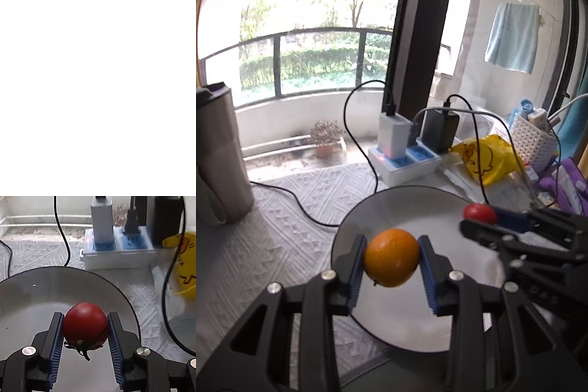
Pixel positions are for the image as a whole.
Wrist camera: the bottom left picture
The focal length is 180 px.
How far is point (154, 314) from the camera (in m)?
0.178
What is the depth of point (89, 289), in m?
0.191
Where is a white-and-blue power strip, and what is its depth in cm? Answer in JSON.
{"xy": [118, 251], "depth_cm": 22.7}
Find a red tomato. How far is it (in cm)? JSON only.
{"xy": [86, 326], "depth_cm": 10.4}
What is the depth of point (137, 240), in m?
0.242
